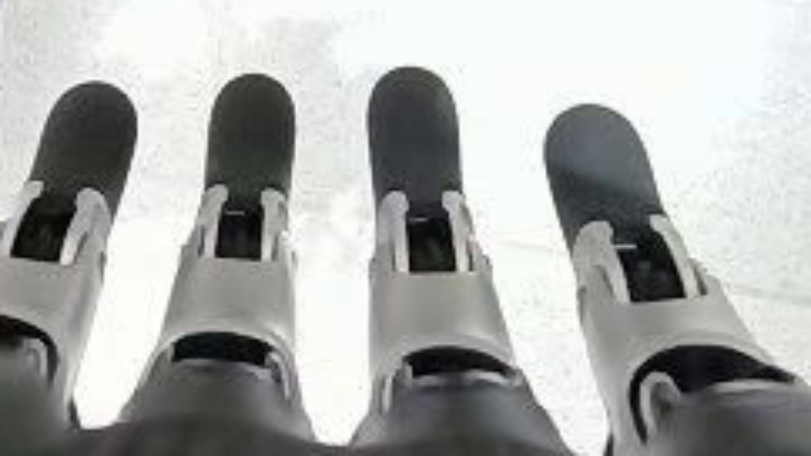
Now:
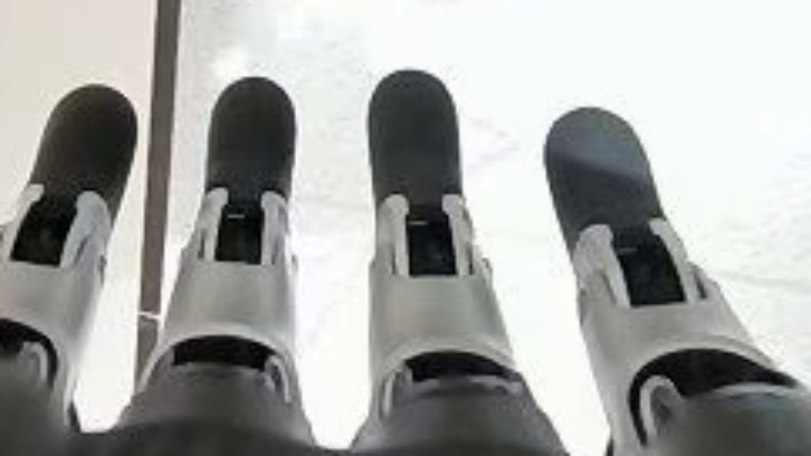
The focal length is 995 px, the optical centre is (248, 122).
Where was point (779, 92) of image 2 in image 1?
[575, 69]
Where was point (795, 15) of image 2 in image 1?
out of view
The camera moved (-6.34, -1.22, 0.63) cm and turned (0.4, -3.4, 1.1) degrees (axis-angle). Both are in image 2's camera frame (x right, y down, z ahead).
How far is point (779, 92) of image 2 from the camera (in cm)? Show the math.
In image 1: (575, 69)
Lens distortion: small
With the camera's turn undone = (575, 69) rotated by (-0.4, 3.4, -1.1) degrees = (641, 68)
Shift in x = 641 − 779 = -138 px
Pixels from centre = 641 − 248 = 393 px
Depth = (focal length × move right − pixels from centre × move ahead) ÷ shift = (995 × (-6.34) − 393 × 0.63) ÷ (-138) = (-6308.3 − 247.59) ÷ (-138) = -6555.89 ÷ (-138) = 47.5 cm
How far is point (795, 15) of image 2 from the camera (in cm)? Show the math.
In image 1: out of view, so can't triangulate
Depth by eye ≈ 47.3 cm
